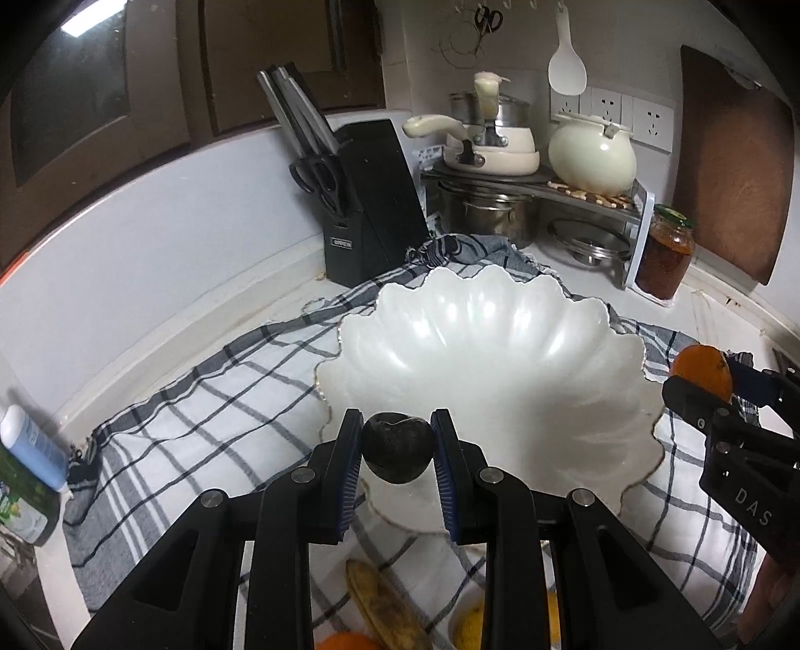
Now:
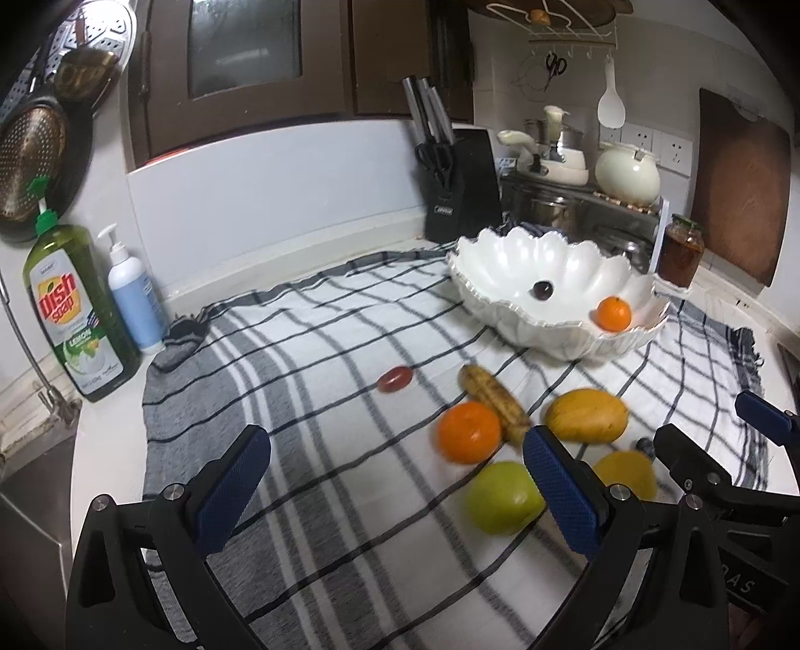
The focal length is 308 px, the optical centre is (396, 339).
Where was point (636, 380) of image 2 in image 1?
hidden
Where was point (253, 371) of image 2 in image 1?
[140, 535]
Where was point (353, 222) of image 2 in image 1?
[229, 282]
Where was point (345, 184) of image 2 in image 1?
[206, 238]
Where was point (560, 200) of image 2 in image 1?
[503, 199]
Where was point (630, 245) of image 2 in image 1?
[600, 252]
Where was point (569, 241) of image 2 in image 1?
[518, 248]
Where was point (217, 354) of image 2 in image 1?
[111, 505]
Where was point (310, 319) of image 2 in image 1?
[183, 457]
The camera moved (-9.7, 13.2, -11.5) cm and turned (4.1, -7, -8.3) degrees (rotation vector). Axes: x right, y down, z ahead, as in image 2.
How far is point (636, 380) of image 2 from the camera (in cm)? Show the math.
Same point in image 1: hidden, so can't triangulate
Depth ≈ 25.6 cm
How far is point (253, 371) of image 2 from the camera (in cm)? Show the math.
Same point in image 1: (140, 535)
Lens distortion: too large to triangulate
Depth ≈ 30.2 cm
